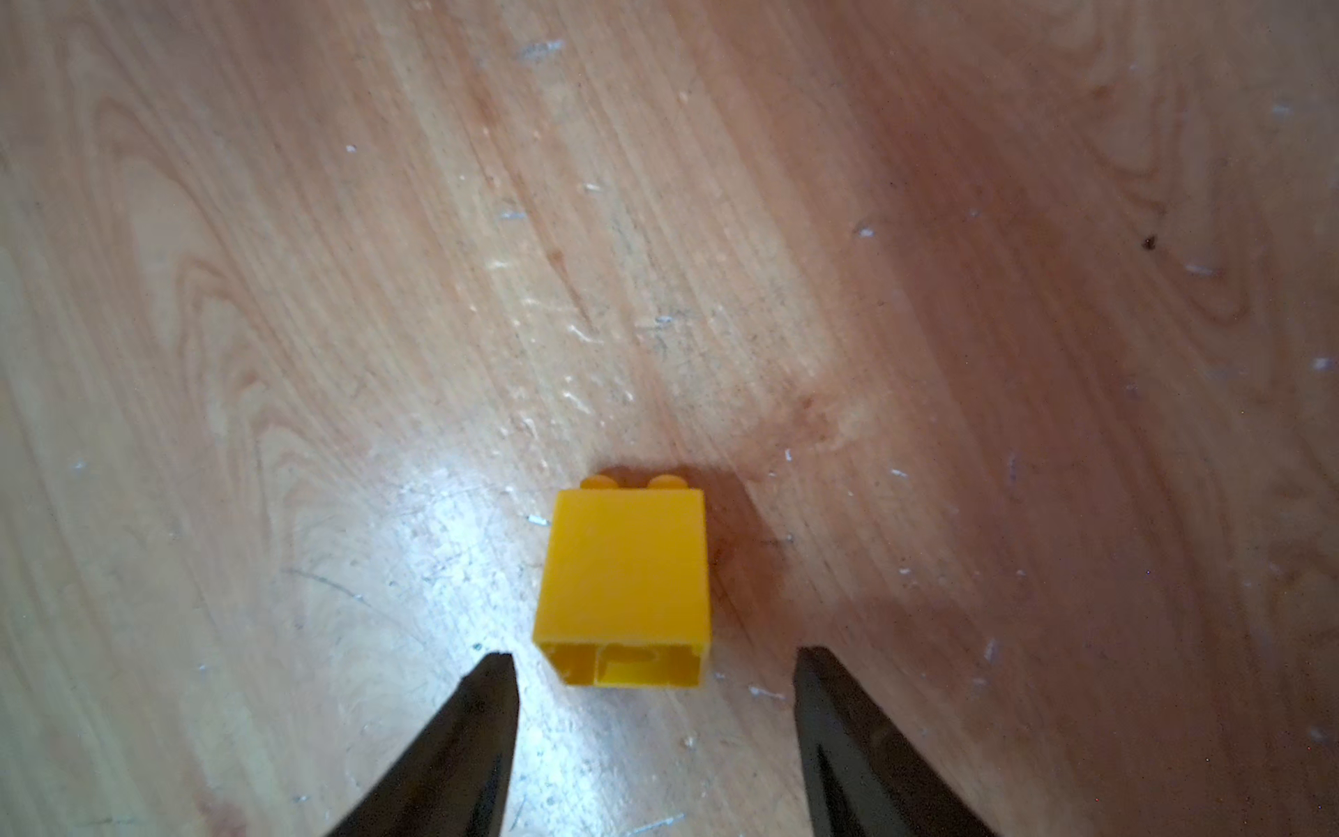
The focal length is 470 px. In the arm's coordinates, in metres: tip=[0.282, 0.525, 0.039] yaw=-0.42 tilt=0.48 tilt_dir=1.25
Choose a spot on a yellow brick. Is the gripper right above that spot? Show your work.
Yellow brick: pixel (622, 566)
Where the gripper would land: (662, 631)
Offset right in the image ≈ -0.007 m
Offset up in the image ≈ 0.023 m
Image right, in the arm's axes = (cos(yaw), sin(yaw)) = (cos(-0.42), sin(-0.42)) = (0.913, -0.408)
Image up, in the arm's axes = (-sin(yaw), cos(yaw)) = (0.408, 0.913)
Move = offset right × image right + offset up × image up = -0.007 × (0.913, -0.408) + 0.023 × (0.408, 0.913) = (0.003, 0.024) m
Goal = tip + move = (0.282, 0.525) + (0.003, 0.024) = (0.285, 0.549) m
Length of the move = √(0.003² + 0.024²) = 0.024 m
Lined up (within 0.02 m)? 0.024 ≥ 0.02, so no
